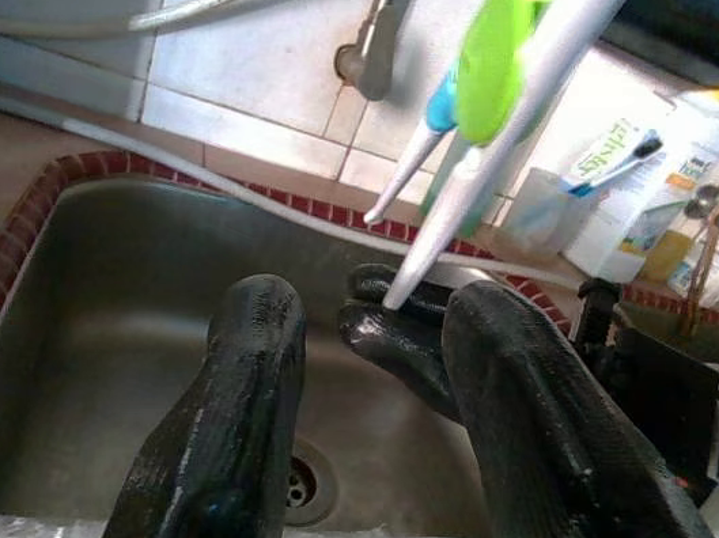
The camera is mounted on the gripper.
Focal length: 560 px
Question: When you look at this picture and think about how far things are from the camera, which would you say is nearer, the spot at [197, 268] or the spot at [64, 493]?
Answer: spot at [64, 493]

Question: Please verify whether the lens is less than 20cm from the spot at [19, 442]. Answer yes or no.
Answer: No

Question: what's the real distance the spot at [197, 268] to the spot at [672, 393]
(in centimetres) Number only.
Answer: 36.7

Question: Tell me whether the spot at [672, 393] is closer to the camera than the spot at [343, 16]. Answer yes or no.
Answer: Yes

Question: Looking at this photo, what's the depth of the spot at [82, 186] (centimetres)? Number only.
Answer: 37.0

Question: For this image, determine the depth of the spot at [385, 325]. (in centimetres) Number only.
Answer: 16.6

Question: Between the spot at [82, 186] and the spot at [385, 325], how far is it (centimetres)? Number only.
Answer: 29.3

